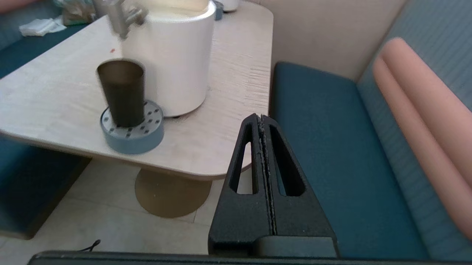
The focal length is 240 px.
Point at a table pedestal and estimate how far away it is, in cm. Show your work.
Pixel: (171, 195)
Endpoints: (135, 190), (204, 202)
Size in the image = √((204 − 135)² + (202 − 190)²) = 70 px
Actual size ≈ 36.1 cm
Distance = focal length × actual size ÷ size in the image = 240 × 36.1 ÷ 70 = 123.8 cm
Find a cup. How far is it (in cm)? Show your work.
Pixel: (120, 72)
Endpoints: (116, 59), (138, 125)
Size in the image = √((138 − 116)² + (125 − 59)²) = 70 px
Actual size ≈ 12.6 cm
Distance = focal length × actual size ÷ size in the image = 240 × 12.6 ÷ 70 = 43.2 cm
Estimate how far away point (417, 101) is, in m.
0.87
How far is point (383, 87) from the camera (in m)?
1.09
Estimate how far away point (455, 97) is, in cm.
76.7
